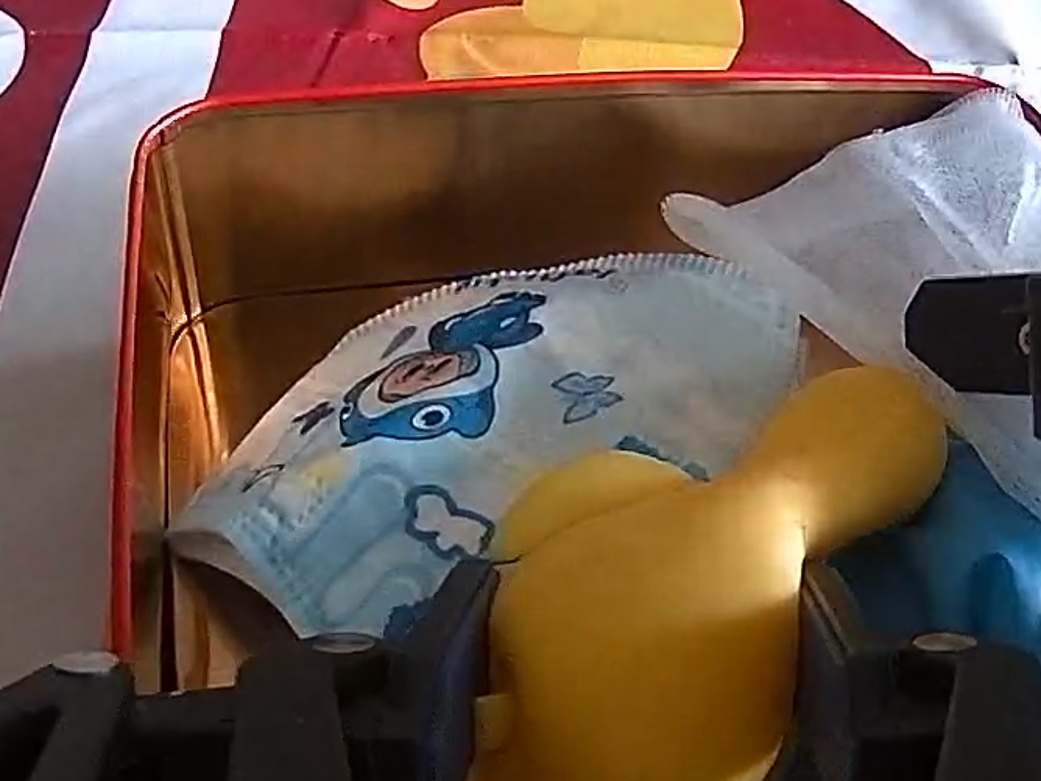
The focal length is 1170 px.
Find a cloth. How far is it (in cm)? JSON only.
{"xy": [384, 470], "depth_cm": 18.1}
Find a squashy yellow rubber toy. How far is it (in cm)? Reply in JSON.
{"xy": [635, 716], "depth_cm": 11.8}
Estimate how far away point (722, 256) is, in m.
0.212
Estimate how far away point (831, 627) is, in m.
0.113
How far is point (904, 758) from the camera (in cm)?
9.4
